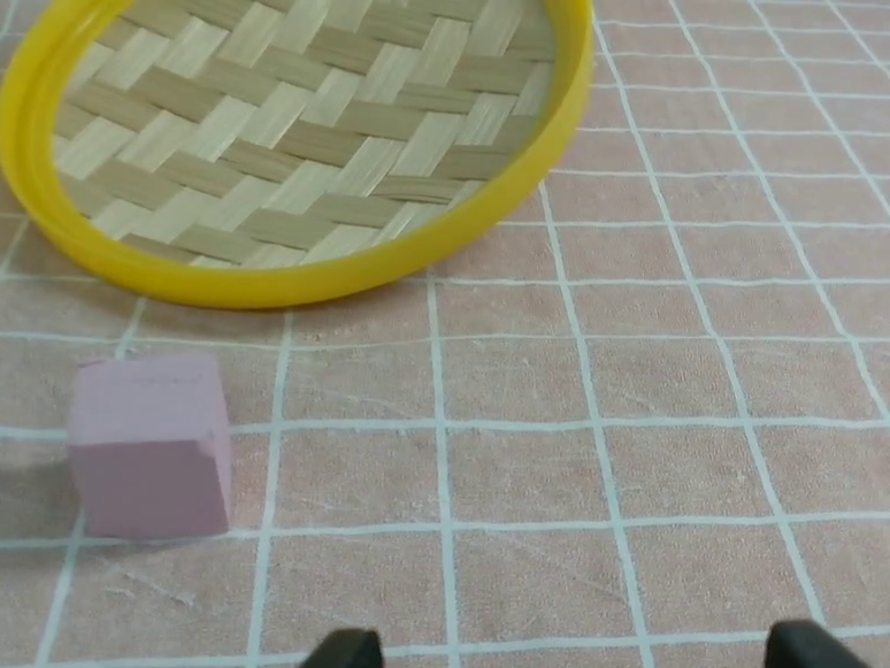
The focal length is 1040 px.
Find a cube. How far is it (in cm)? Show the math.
Position in the image: (147, 412)
Edge pixels: (143, 358), (156, 538)
Apparent span = √((156 − 143)² + (538 − 358)²) = 180 px
Actual span ≈ 4.7 cm
Depth = focal length × actual span / apparent span = 1040 × 4.7 / 180 = 27.2 cm
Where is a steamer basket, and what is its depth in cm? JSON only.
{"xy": [265, 147], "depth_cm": 40.2}
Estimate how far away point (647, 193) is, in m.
0.43
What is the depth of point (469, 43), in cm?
41.1
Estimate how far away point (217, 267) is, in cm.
35.4
